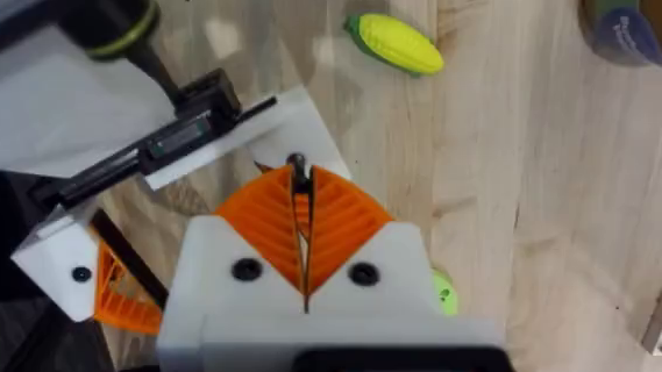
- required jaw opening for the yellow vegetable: 3.3 cm
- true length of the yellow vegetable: 8.9 cm
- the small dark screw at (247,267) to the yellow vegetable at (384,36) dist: 26.7 cm
